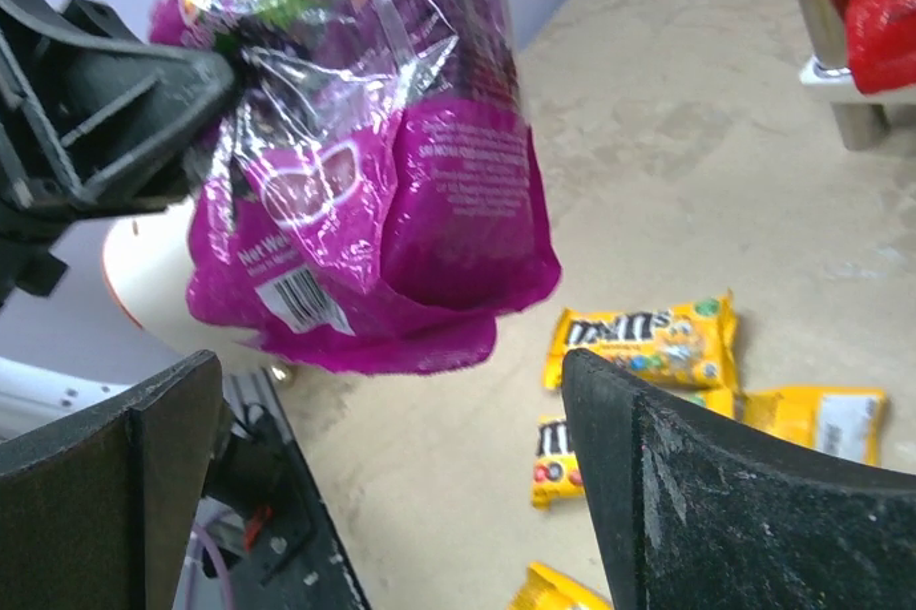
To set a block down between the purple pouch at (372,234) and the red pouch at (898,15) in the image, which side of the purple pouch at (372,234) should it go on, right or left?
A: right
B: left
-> A: right
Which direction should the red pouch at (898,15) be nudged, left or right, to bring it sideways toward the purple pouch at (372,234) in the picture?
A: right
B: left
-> B: left
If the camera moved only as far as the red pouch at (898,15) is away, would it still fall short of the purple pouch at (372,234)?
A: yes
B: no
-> B: no
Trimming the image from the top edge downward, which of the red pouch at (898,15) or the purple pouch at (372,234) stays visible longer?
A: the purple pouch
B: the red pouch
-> A: the purple pouch
